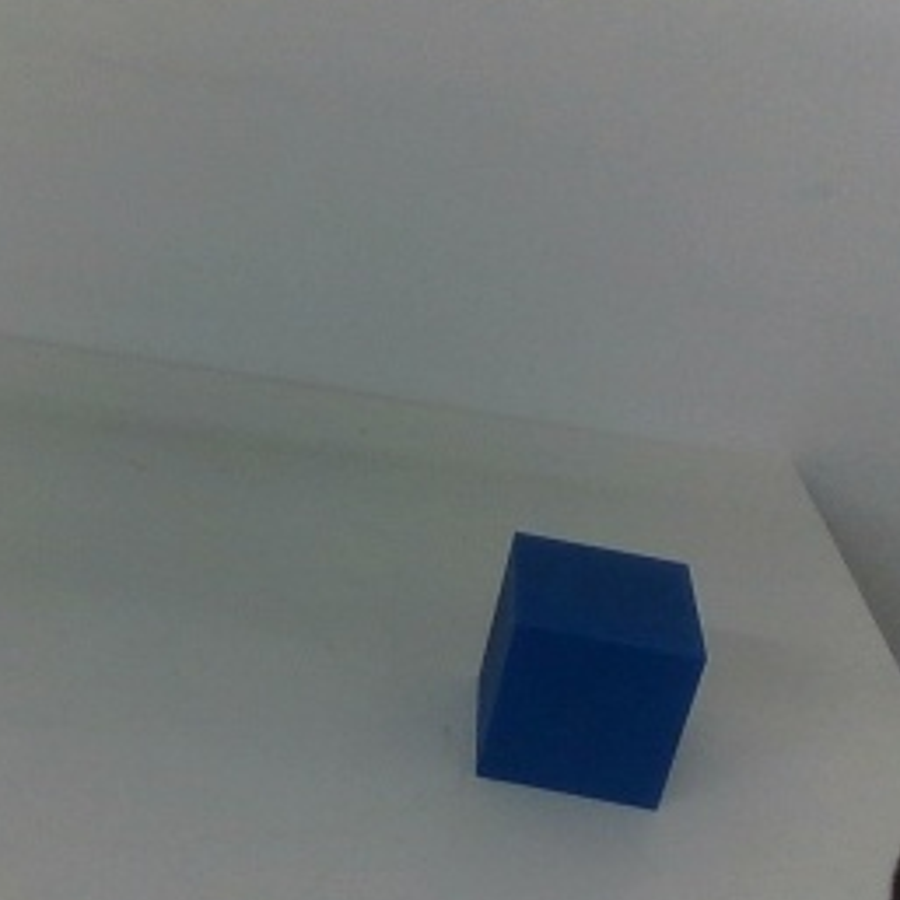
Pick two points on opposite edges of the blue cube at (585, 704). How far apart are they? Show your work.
Physical size ≈ 6.6 cm
Endpoints: (568, 791), (616, 551)
Apparent size = sqrt((616 - 568)^2 + (791 - 551)^2) = 245 px
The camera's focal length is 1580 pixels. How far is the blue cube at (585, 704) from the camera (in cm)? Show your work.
Depth = focal length * physical size / apparent size = 1580 * 6.6 / 245 = 42.6 cm
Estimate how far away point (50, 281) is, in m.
0.633
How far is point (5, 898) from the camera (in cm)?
36.5
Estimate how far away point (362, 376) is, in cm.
64.8
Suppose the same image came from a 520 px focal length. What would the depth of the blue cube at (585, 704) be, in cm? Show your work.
Depth = focal length * physical size / apparent size = 520 * 6.6 / 245 = 14.0 cm
